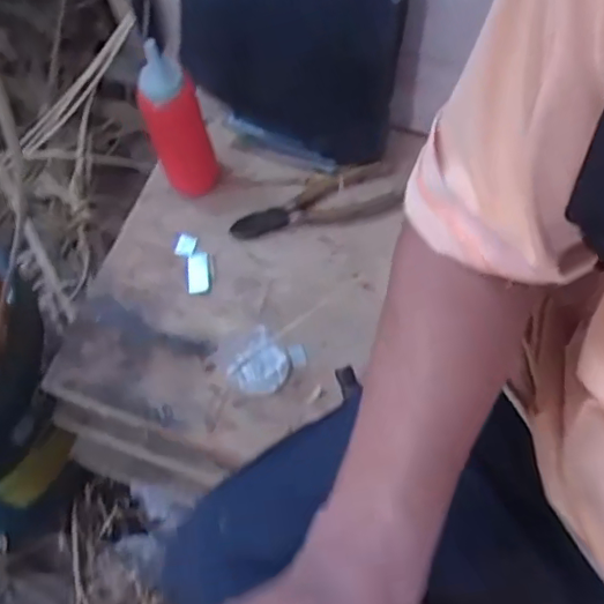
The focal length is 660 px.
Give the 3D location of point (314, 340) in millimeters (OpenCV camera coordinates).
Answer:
(11, 34, 586)

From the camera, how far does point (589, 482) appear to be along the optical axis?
1.180 feet

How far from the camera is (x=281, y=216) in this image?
25.39 inches

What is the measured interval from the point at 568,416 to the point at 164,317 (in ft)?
1.22

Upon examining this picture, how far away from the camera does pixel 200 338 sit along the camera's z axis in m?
0.60

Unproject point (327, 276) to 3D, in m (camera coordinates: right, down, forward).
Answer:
(0.024, -0.024, 0.620)

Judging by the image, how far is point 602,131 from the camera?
23.8 cm

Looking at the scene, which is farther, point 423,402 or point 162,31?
point 162,31

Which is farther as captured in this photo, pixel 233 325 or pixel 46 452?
pixel 46 452

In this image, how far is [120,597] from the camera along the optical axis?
802 millimetres

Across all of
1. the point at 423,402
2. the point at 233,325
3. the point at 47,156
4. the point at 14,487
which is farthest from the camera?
the point at 47,156

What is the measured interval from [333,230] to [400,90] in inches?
6.52

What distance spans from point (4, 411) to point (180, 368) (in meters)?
0.19

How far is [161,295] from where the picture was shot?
2.043 ft

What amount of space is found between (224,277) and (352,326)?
131 mm

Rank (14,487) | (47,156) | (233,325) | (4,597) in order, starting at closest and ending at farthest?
(233,325), (14,487), (4,597), (47,156)

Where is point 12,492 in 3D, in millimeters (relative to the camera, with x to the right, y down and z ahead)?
(-315, 207, 710)

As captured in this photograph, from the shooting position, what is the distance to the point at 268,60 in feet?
1.96

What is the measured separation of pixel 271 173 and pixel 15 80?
2.229ft

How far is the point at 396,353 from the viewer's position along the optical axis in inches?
13.29

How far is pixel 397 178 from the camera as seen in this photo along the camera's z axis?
65.2 centimetres

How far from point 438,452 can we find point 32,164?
3.035ft

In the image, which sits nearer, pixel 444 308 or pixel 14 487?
pixel 444 308
